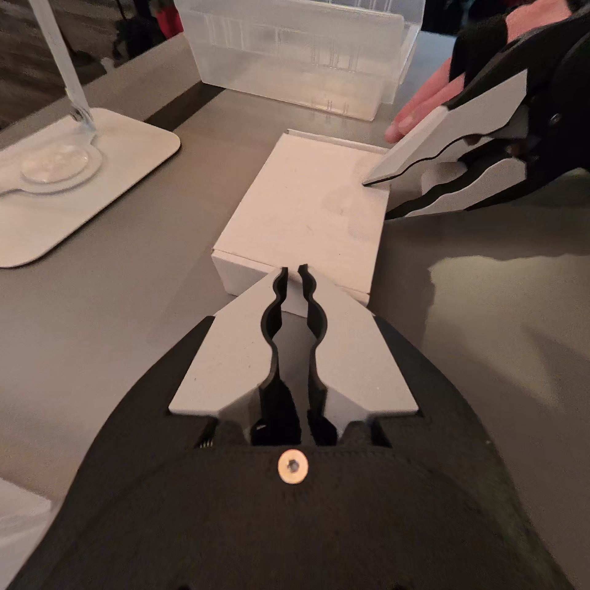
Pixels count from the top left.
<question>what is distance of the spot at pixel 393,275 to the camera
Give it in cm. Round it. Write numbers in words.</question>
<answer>twenty-two centimetres</answer>
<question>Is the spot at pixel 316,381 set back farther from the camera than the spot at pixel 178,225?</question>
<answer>no</answer>
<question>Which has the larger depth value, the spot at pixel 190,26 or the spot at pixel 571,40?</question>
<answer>the spot at pixel 190,26</answer>
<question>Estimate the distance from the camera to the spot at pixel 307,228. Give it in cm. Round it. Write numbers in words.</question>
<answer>seventeen centimetres</answer>
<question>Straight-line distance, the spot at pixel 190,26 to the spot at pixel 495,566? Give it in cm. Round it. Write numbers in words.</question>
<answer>fifty centimetres</answer>
